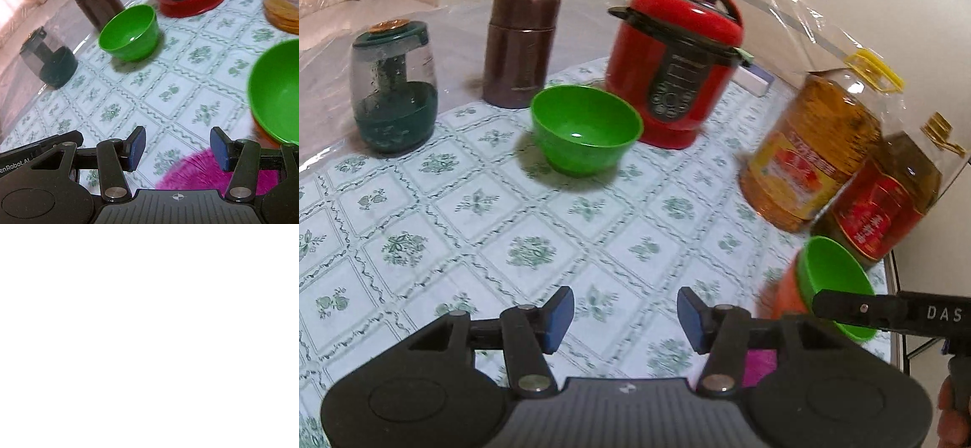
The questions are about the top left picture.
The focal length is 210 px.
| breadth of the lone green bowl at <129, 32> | 12.5 cm |
